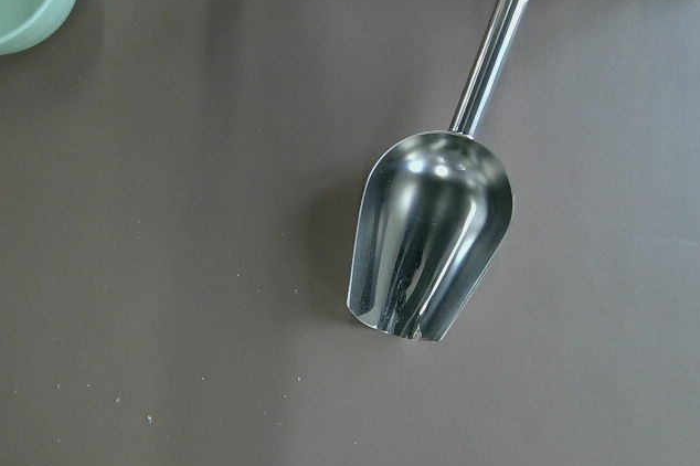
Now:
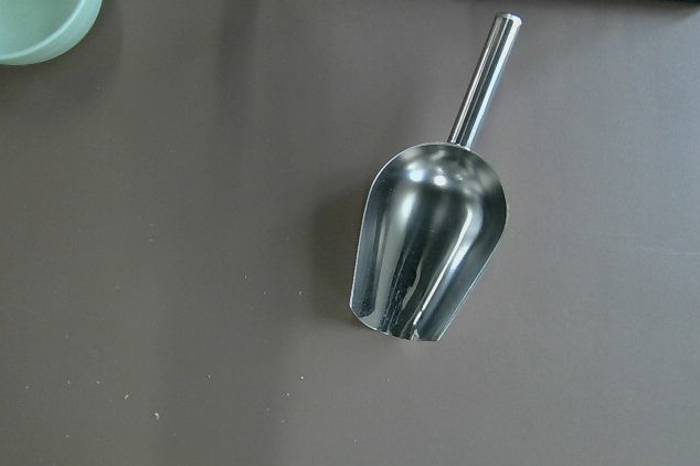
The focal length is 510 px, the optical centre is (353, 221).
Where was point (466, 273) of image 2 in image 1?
[471, 268]
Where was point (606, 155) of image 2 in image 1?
[620, 140]
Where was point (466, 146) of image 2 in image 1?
[469, 134]
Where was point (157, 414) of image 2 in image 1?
[150, 418]
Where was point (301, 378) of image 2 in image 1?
[299, 379]
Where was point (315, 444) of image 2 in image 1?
[314, 447]
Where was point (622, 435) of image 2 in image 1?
[635, 436]
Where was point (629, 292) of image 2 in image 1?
[644, 285]
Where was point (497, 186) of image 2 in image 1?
[502, 176]
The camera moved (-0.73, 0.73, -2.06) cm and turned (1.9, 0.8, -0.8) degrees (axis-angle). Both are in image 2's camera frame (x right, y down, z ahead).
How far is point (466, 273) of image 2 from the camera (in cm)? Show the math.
Match in image 1: (471, 268)
Lens distortion: small
With the camera's turn undone = (471, 268) rotated by (-1.9, -0.8, 0.8) degrees = (463, 287)
Parallax in y = 287 - 273 = 14 px
Pixels from centre = 287 - 221 = 66 px
Depth = (focal length · move down - pixels from centre · move ahead) / parallax = (510 · 0.73 - 66 · (-2.06)) / 14 = (372.3 - (-135.96)) / 14 = 508.26 / 14 = 36.3 cm
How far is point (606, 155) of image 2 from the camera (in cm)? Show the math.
Match in image 1: (620, 140)
Lens distortion: small
With the camera's turn undone = (620, 140) rotated by (-1.9, -0.8, 0.8) degrees = (611, 161)
Parallax in y = 161 - 155 = 6 px, too small to triangulate
Depth ≈ 39.0 cm
